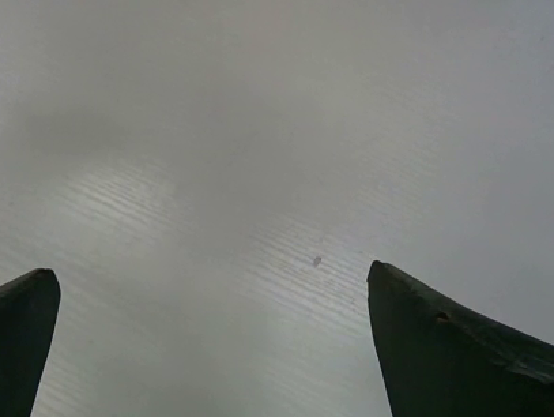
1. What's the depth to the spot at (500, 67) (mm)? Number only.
338
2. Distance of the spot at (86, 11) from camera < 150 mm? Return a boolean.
false
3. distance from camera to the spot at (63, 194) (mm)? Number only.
299
